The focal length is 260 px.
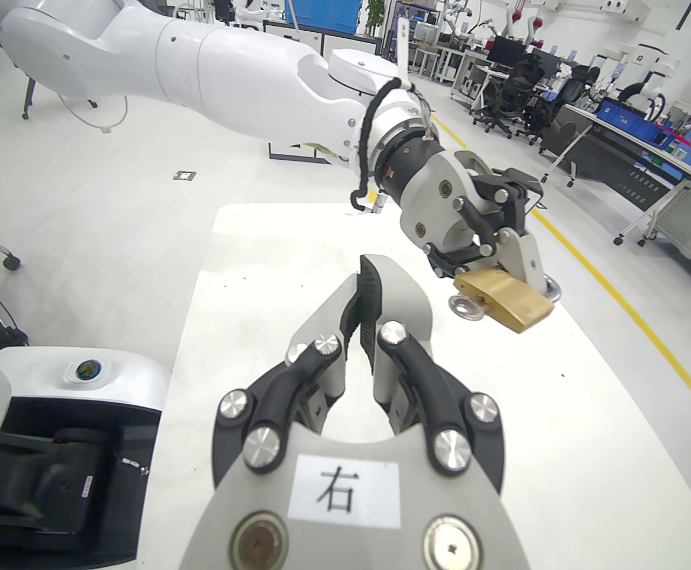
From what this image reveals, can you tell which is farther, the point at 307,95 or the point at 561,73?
the point at 561,73

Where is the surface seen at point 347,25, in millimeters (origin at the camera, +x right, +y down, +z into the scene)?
(4, -1580, 1580)

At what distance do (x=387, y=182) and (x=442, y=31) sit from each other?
6620 millimetres

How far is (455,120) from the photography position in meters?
3.995

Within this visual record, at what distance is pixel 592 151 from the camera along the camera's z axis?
7.883 feet

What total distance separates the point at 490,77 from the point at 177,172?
182.90 inches

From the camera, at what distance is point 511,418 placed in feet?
0.958

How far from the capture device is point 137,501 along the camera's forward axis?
237 millimetres

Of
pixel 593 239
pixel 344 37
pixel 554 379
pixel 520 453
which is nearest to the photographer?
pixel 520 453

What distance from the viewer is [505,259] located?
158 millimetres

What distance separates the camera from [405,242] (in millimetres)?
502

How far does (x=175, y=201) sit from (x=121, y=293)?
0.820m

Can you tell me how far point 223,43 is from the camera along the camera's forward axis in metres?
0.209

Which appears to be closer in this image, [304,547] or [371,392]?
[304,547]

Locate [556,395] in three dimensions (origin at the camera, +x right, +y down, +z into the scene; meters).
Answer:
(0.271, 0.161, 0.317)

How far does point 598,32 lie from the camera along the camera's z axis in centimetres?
382.8

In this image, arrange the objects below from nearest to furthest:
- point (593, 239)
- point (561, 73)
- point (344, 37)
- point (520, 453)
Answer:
point (520, 453)
point (344, 37)
point (593, 239)
point (561, 73)

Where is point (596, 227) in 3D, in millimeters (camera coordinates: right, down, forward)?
(2192, -384, 2159)

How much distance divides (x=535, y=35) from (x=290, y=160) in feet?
19.346

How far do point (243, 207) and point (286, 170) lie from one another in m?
1.872

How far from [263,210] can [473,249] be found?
45.3cm

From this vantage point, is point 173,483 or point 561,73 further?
point 561,73

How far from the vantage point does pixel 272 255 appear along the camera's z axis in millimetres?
444
